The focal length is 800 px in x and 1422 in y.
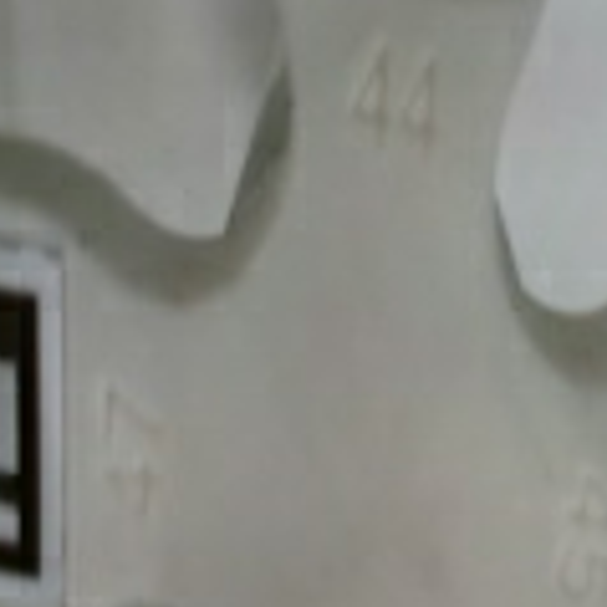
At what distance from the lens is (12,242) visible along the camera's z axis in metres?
0.088

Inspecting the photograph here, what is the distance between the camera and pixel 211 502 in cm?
9.0

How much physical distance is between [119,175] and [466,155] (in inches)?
5.19

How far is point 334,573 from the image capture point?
91 mm

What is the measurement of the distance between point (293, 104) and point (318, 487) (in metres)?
0.024

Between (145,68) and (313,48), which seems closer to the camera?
(313,48)

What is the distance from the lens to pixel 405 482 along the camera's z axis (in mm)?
88

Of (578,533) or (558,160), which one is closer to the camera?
(578,533)

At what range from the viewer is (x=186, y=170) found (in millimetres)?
197

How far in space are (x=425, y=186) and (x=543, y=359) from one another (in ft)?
0.056

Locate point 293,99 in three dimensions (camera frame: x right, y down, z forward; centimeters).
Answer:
(-0.1, -1.1, 8.1)

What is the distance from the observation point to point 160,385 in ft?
0.291

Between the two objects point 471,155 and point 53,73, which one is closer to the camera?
point 471,155

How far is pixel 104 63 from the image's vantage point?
0.193 m

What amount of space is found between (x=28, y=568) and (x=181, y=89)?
0.107m

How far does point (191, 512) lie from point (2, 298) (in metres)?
0.023

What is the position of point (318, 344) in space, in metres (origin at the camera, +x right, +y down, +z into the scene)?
(0.002, 0.002, 0.085)

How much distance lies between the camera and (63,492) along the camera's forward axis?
0.304 feet

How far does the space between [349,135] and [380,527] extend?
0.084ft

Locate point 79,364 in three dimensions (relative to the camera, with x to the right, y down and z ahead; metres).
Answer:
(-0.024, 0.004, 0.090)

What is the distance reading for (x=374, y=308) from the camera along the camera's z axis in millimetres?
84
